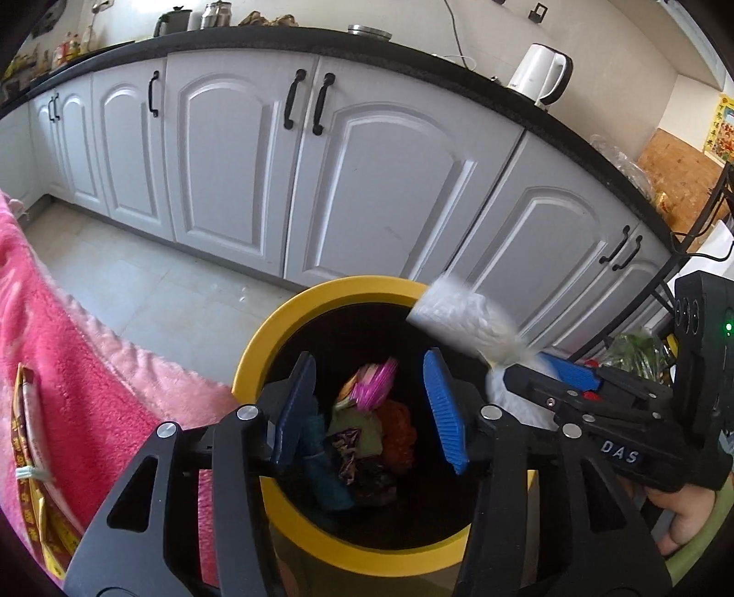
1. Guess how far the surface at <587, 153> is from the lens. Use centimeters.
Approx. 36.2 centimeters
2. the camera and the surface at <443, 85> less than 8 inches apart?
No
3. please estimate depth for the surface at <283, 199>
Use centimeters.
Approx. 60.1 centimeters
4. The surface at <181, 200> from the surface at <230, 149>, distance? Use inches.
Approx. 10.0 inches
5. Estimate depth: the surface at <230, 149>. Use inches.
Approx. 20.6 inches
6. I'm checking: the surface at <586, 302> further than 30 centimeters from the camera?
Yes
